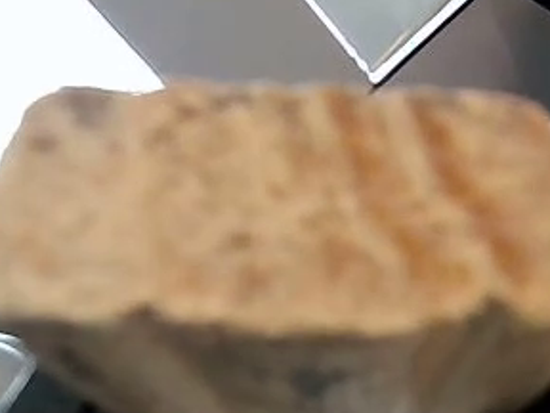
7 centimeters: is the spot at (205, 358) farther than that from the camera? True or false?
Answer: false
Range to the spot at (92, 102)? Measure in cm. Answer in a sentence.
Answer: Seen from the camera, the spot at (92, 102) lies at a depth of 6.2 centimeters.
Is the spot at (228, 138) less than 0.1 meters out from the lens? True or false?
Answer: true
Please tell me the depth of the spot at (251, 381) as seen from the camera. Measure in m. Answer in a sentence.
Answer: The estimated depth of the spot at (251, 381) from the camera is 0.054 meters.
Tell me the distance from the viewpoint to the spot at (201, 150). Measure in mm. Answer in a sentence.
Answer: The z-distance from the camera to the spot at (201, 150) is 58 millimeters.
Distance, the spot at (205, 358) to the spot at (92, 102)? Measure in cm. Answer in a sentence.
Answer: The segment joining the spot at (205, 358) and the spot at (92, 102) has a length of 2.9 centimeters.
